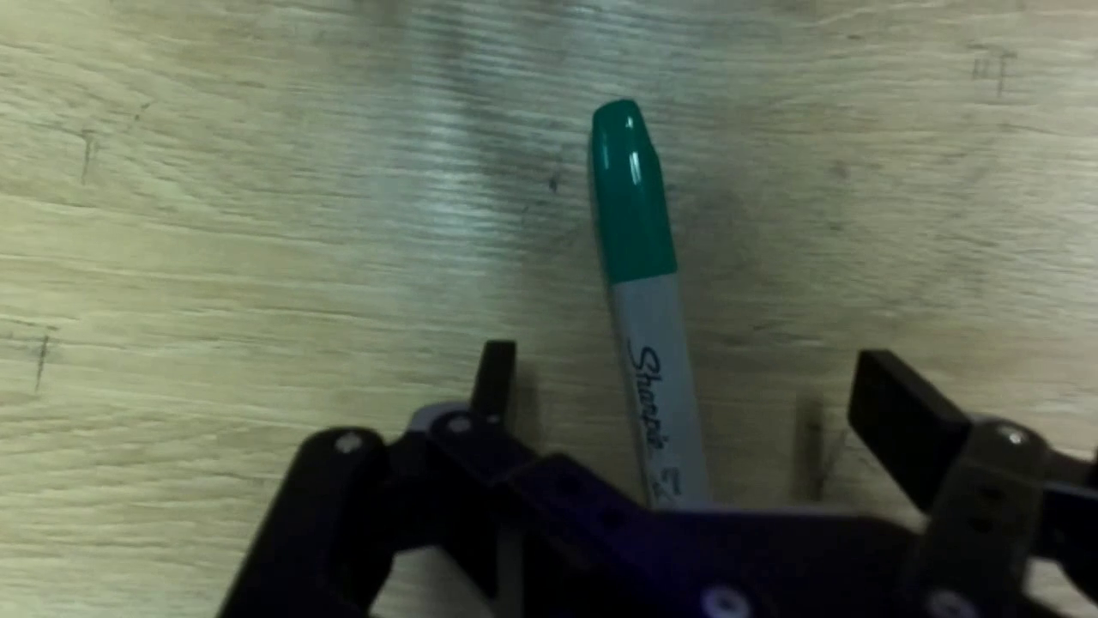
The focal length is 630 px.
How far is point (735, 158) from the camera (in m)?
0.194
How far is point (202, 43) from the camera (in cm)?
19.1
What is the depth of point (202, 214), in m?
0.191
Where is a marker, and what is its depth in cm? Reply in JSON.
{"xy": [650, 309], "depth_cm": 17.4}
